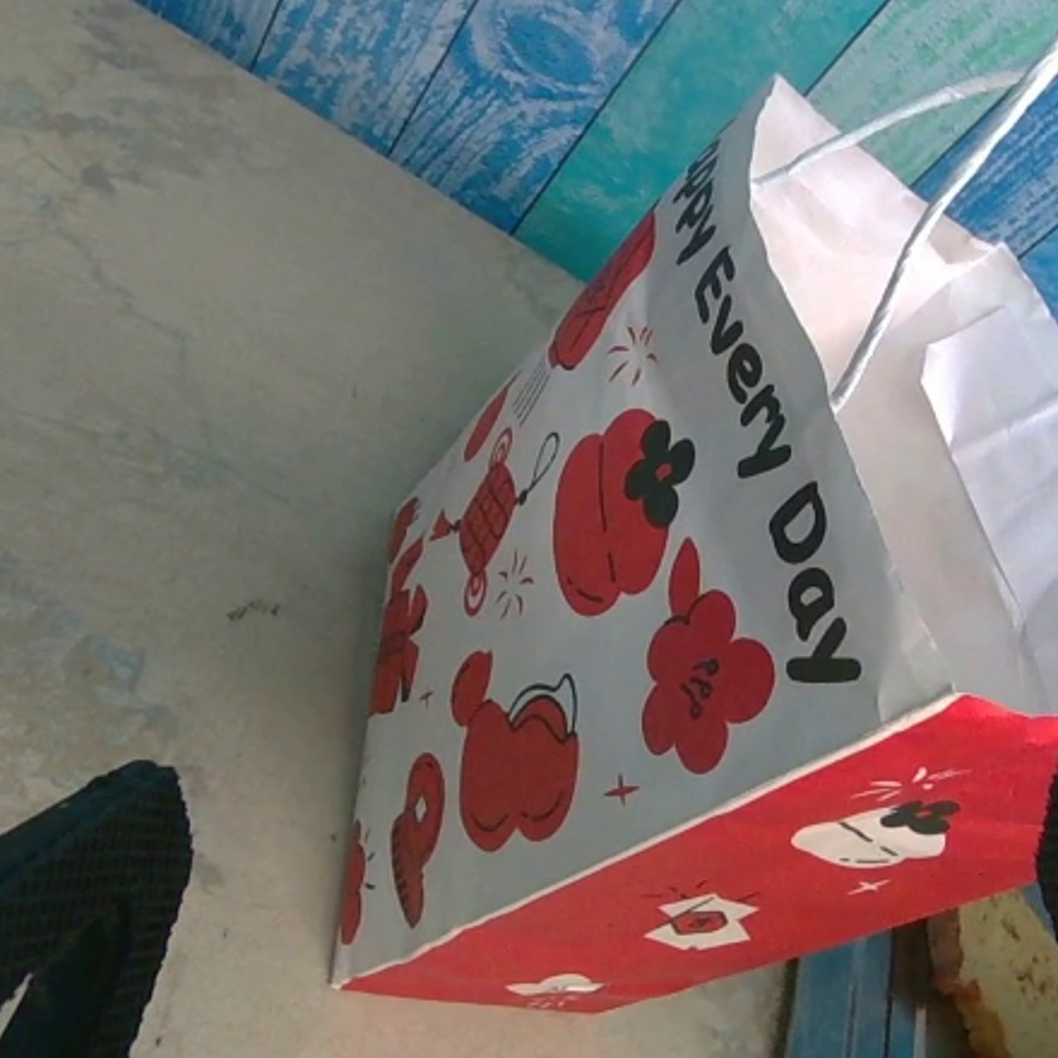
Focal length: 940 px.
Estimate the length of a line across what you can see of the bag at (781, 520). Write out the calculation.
Real span ~ 25.7 cm
Edges: (764, 90), (800, 952)
Span in pixels = sqrt((800 - 764)**2 + (952 - 90)**2) = 863 px
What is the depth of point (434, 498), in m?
0.370
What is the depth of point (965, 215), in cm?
61.4
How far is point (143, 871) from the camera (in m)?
0.088
